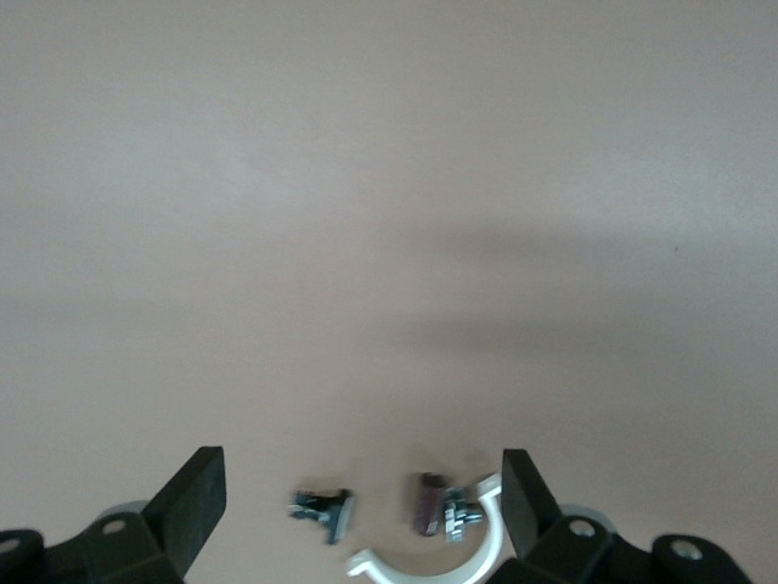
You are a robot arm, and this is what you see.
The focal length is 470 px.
Input: How far apart are the fingertips and the white curved clip at (366, 562)? Answer in a sentence.
Output: That's about 43.5 centimetres.
